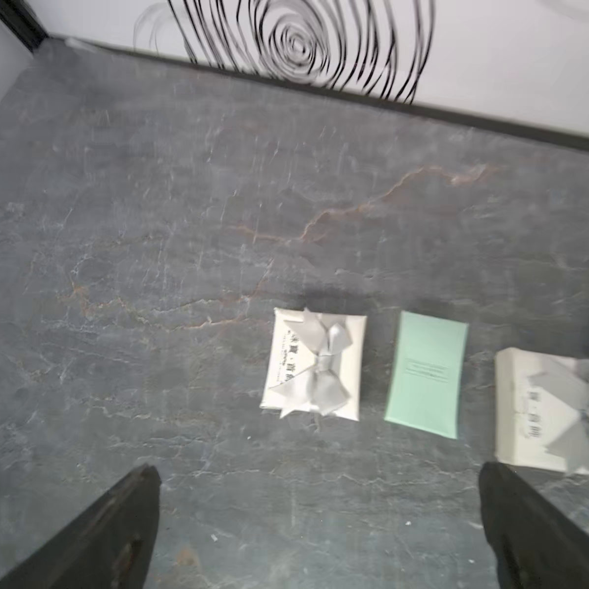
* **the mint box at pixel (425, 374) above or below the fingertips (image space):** above
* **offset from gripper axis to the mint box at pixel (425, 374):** right 3.0 in / down 2.9 in
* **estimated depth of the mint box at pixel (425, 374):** 9.7 in
